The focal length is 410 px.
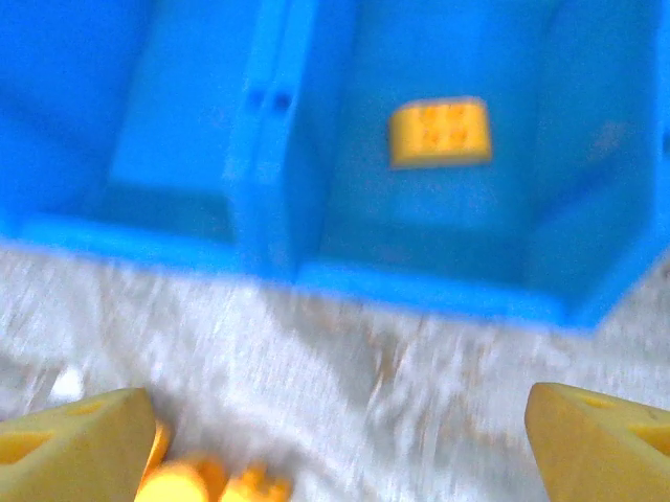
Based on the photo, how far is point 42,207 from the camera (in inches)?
9.53

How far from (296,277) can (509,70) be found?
0.199 meters

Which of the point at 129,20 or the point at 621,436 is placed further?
the point at 129,20

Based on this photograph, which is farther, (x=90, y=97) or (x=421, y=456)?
(x=90, y=97)

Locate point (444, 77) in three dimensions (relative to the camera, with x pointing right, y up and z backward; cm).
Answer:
(7.2, 11.6, -27.1)

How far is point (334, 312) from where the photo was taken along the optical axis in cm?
25.1

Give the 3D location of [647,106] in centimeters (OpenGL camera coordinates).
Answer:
(11.4, 5.3, -14.9)

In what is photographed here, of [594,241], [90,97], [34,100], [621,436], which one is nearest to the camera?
[621,436]

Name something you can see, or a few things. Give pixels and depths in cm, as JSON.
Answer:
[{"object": "tray", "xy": [419, 293], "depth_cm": 19.3}]

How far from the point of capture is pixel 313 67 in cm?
17.3

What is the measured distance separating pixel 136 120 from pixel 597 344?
0.329 meters

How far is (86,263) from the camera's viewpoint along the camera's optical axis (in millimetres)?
269

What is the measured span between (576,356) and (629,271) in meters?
0.102

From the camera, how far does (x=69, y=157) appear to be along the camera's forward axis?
0.843ft

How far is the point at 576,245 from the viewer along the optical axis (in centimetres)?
18.6

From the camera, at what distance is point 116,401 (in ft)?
0.269

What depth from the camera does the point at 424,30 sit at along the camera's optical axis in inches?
10.95

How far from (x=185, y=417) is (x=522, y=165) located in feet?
0.849
